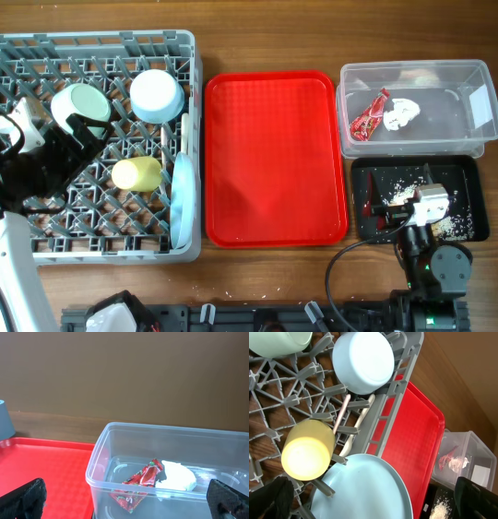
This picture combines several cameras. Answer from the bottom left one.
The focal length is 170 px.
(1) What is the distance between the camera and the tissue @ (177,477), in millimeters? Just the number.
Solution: 306
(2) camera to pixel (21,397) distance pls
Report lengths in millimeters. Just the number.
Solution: 622
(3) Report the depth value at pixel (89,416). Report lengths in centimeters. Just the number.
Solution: 62.7
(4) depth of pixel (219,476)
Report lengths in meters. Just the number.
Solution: 0.365
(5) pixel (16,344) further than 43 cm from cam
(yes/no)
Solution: Yes.
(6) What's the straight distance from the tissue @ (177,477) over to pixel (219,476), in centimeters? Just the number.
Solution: 12.6
